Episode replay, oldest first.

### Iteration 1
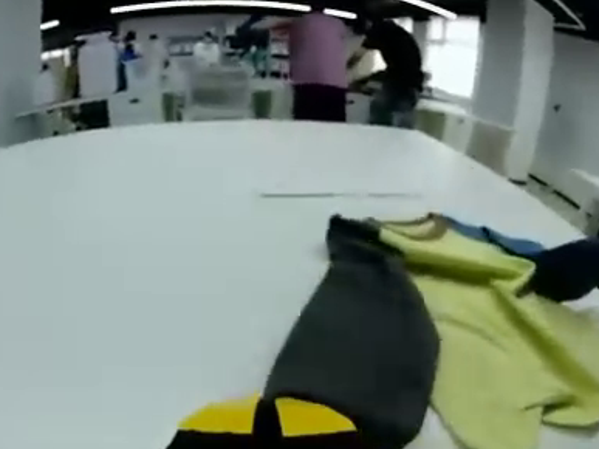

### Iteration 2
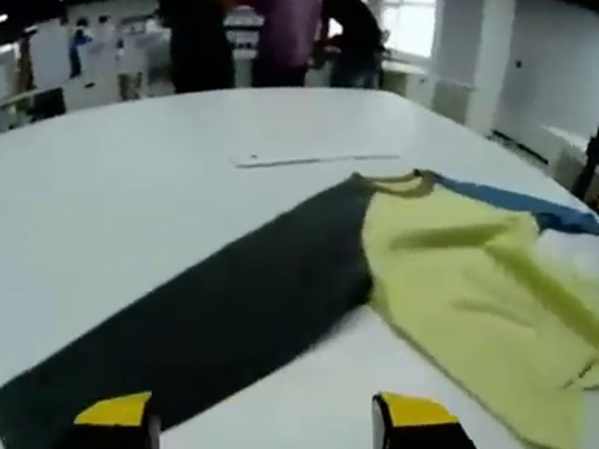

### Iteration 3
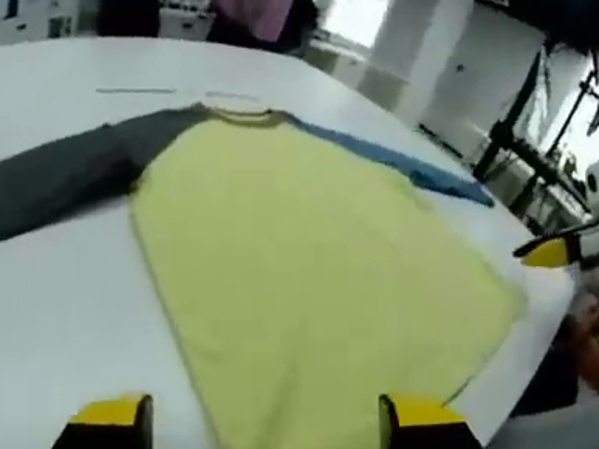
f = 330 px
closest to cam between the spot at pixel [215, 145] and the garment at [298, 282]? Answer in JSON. {"estimate": "garment at [298, 282]"}
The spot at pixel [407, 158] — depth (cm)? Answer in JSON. {"estimate_cm": 56}
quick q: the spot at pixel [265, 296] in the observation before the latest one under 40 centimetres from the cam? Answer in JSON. {"estimate": true}
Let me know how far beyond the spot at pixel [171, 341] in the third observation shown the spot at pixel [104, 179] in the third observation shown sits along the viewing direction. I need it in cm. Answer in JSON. {"estimate_cm": 7}
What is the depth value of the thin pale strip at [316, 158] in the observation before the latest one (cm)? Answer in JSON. {"estimate_cm": 50}
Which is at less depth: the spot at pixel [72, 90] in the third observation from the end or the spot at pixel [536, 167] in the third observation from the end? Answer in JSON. {"estimate": "spot at pixel [72, 90] in the third observation from the end"}
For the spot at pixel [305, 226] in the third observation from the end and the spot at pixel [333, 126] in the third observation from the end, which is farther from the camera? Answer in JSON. {"estimate": "spot at pixel [333, 126] in the third observation from the end"}
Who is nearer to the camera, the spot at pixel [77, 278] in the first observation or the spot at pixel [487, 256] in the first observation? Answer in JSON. {"estimate": "spot at pixel [77, 278] in the first observation"}
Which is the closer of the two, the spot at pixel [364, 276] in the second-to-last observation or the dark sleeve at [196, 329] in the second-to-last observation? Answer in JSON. {"estimate": "dark sleeve at [196, 329] in the second-to-last observation"}
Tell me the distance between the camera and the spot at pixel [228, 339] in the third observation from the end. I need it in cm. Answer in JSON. {"estimate_cm": 24}
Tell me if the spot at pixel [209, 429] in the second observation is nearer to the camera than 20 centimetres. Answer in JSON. {"estimate": true}
